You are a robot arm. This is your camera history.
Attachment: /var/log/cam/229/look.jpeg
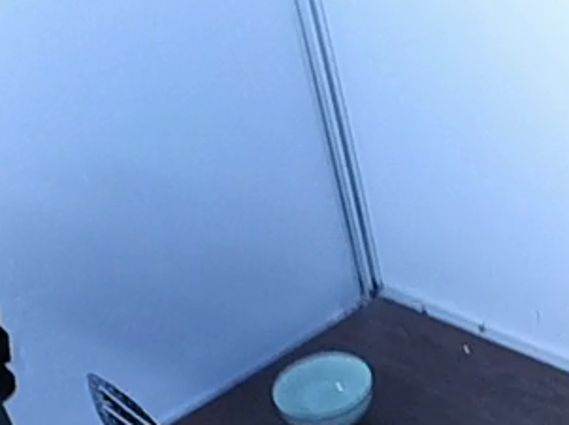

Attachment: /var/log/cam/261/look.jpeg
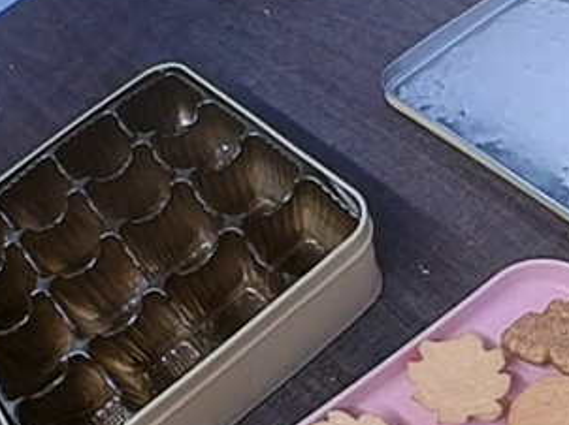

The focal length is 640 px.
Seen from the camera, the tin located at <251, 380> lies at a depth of 268 mm.
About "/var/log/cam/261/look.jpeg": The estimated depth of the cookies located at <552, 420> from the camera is 238 mm.
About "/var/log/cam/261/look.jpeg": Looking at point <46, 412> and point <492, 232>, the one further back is point <492, 232>.
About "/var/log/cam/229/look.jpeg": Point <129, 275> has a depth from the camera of 770 mm.
